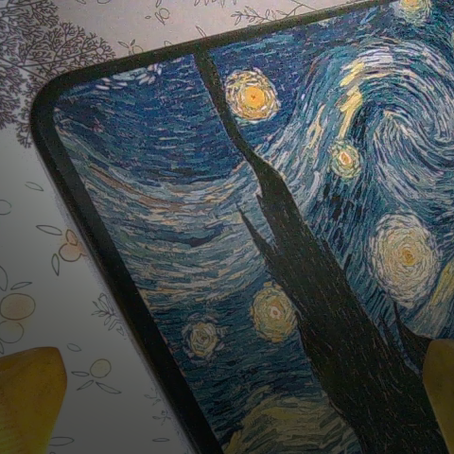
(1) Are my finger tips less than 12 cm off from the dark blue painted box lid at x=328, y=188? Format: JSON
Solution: {"result": true}
